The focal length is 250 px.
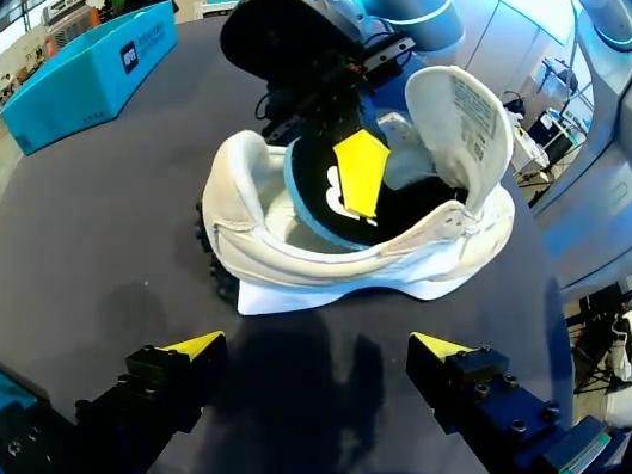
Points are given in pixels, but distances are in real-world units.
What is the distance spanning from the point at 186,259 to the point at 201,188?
7.7 cm

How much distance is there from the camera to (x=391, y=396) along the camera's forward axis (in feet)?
0.536

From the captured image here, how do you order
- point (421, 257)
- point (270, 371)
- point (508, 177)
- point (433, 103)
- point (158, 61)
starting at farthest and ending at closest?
1. point (158, 61)
2. point (508, 177)
3. point (270, 371)
4. point (421, 257)
5. point (433, 103)

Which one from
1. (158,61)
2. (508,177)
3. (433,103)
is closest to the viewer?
(433,103)

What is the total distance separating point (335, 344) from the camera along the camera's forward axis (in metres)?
0.180

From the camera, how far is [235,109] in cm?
29.8

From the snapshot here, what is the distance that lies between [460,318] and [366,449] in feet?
0.472

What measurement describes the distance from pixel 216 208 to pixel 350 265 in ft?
0.227

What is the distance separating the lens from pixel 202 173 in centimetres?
24.0

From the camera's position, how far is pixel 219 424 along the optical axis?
13.8 cm

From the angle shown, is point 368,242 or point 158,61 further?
point 158,61

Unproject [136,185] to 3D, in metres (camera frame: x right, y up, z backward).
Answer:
(-0.198, 0.058, -0.224)

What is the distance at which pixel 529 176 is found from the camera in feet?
5.232

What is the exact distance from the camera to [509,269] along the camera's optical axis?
233 millimetres

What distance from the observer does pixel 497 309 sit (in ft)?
0.680

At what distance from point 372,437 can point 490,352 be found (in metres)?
0.144

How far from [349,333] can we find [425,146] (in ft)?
0.486

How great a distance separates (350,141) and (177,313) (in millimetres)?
176

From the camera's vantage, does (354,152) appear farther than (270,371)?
No

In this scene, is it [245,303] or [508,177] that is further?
[508,177]

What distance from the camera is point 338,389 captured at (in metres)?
0.163

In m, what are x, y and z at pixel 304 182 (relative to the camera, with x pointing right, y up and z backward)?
(-0.005, 0.025, -0.113)

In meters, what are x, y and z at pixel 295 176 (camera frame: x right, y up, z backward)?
(-0.009, 0.028, -0.112)
